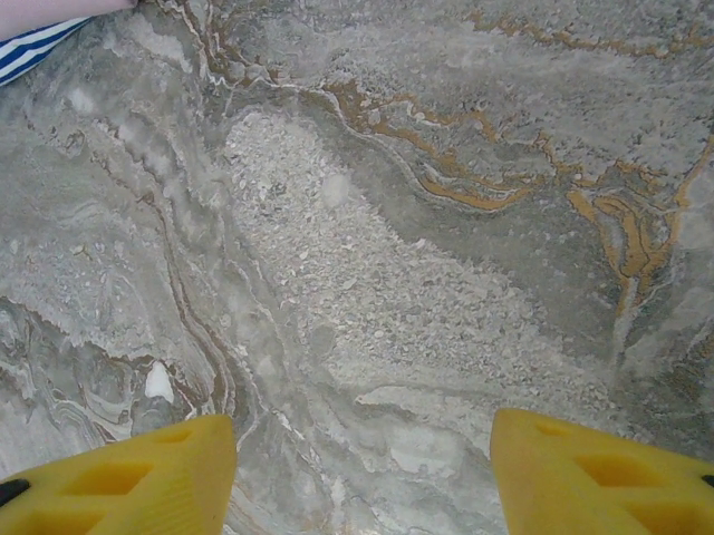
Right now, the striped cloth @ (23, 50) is 0.330 metres from the gripper tips.
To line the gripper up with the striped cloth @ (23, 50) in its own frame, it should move 0.213 metres to the left and 0.080 metres up.
